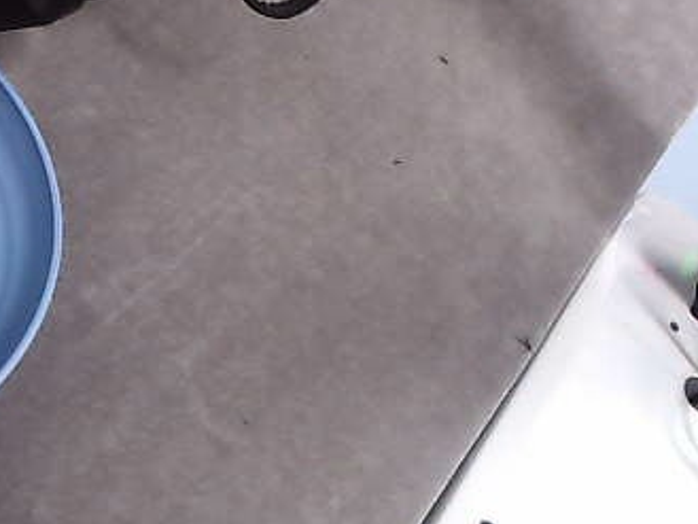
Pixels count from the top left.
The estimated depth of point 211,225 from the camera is 40.2cm.
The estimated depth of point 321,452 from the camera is 37.9cm.
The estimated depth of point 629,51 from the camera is 60.6cm.
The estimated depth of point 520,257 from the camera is 48.1cm.
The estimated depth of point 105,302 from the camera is 36.5cm.
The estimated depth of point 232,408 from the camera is 36.9cm.
